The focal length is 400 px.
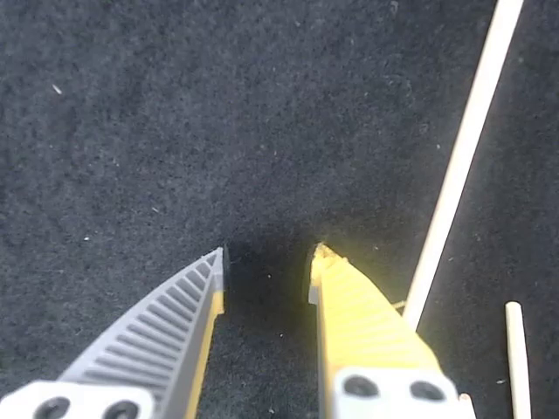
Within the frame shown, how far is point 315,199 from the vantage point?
0.123m

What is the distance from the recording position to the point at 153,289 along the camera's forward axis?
12.8cm

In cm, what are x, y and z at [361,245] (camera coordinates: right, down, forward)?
(2.9, 1.3, 12.8)

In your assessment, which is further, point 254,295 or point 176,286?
point 254,295

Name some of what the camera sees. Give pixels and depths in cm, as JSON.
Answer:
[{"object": "long chopstick", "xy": [458, 167], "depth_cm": 12.0}]

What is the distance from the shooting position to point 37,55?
4.27 inches

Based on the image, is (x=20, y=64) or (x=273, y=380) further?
(x=273, y=380)

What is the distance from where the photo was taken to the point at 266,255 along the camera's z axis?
0.128 m

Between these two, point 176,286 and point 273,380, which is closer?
point 176,286

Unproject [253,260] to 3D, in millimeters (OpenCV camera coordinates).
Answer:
(-5, 18, 128)

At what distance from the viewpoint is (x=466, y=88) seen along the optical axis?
115 mm

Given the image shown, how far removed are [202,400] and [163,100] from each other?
10.3cm

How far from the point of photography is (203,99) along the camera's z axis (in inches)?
4.47

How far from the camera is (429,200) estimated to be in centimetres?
12.5

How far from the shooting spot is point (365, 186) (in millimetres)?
122

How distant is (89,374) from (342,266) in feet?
0.218

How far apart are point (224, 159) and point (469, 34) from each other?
78 millimetres

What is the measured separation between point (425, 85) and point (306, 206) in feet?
0.161
